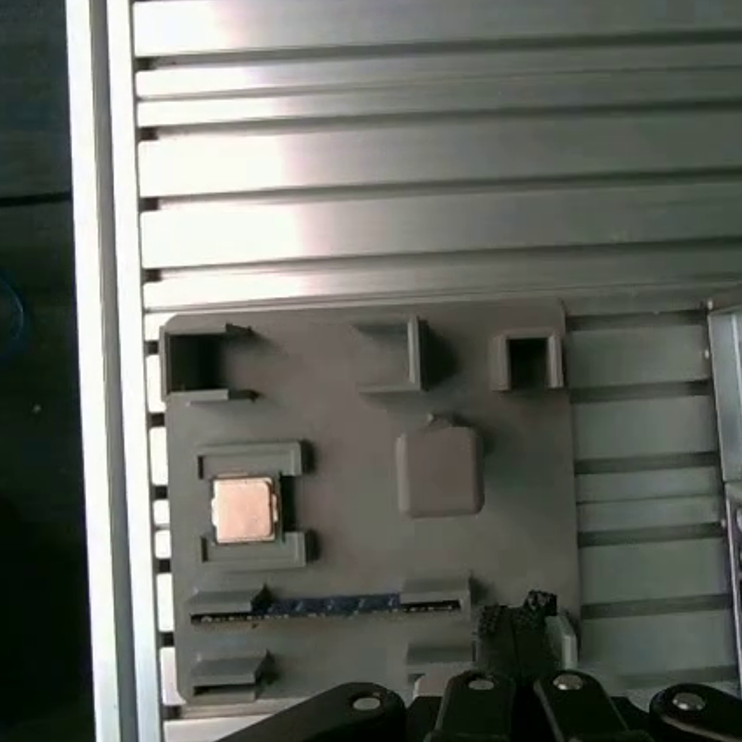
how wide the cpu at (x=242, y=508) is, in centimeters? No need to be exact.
About 3 cm, judging by the image.
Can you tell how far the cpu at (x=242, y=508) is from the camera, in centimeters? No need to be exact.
Maybe 36 cm.
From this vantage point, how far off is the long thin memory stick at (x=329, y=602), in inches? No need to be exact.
Looks like 14 in.
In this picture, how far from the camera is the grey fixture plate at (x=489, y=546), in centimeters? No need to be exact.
38 cm or so.
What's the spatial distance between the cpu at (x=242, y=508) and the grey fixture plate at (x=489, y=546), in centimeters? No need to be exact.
roughly 13 cm
